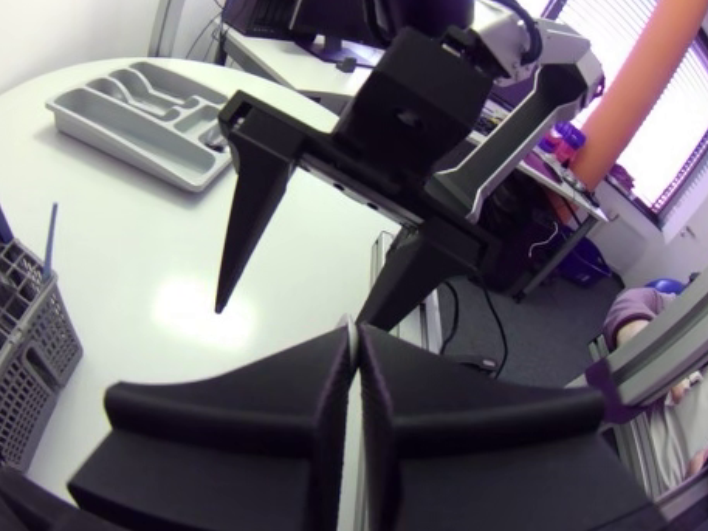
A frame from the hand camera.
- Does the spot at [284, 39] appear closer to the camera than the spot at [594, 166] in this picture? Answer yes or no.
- Yes
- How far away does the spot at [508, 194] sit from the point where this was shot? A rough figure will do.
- 1.8 m
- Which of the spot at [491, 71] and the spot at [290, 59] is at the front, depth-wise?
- The spot at [491, 71]
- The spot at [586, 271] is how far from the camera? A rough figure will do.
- 2.3 m
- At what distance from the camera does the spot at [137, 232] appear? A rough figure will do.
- 0.4 m
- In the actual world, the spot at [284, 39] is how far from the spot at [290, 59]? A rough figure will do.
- 0.3 m
